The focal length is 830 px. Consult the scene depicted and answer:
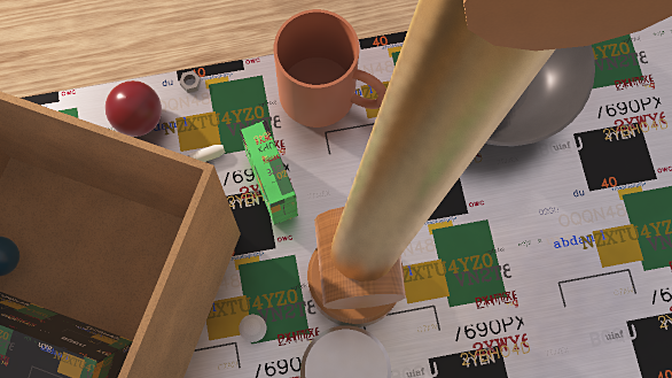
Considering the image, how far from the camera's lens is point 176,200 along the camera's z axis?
77.0 centimetres

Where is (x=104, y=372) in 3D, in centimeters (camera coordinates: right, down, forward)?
(-20.4, 16.2, 72.5)

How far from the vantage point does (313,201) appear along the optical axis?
853 mm

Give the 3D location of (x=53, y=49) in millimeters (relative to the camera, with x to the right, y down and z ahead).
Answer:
(-539, -265, 1581)

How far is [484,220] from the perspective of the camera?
851mm

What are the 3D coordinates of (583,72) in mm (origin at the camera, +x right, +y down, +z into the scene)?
(248, -116, 849)

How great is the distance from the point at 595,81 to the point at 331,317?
0.382 metres

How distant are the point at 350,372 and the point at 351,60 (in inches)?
12.20

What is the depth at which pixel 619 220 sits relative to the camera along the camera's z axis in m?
0.854

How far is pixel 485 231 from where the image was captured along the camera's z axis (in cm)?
84.8

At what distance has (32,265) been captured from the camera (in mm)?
825

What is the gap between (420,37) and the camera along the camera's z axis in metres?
0.320

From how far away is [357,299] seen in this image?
2.282 ft

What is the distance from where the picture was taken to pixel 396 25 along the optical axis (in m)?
1.609
